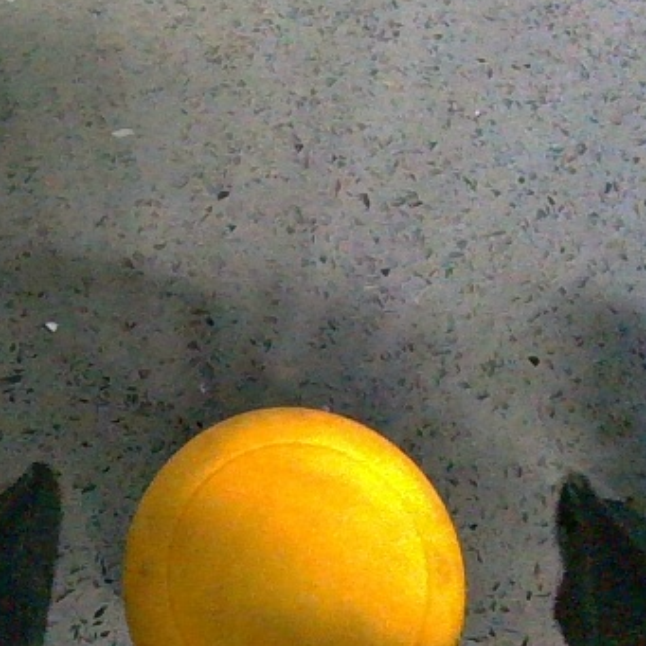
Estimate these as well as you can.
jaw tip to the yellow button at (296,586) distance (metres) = 0.022
